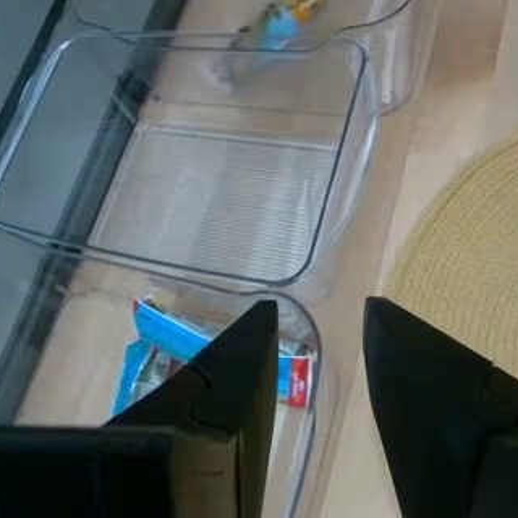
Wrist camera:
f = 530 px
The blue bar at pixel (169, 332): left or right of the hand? Easy: left.
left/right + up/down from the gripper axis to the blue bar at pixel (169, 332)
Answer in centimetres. The gripper should go 6.9 cm left and 12.5 cm down.
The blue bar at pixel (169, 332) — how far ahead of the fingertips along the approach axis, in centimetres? 20.5 cm or so.
